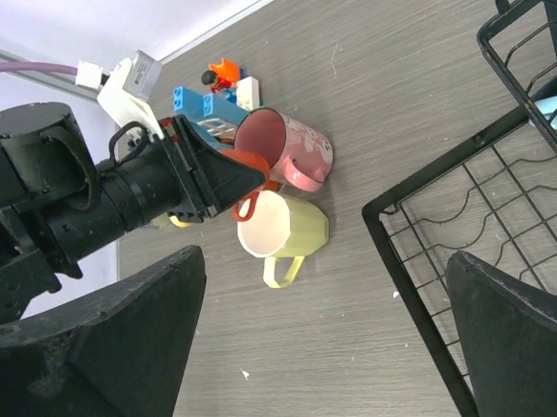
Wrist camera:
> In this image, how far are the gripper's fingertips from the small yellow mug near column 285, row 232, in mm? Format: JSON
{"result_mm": 343}
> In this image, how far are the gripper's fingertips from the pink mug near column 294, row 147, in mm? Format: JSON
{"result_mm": 377}
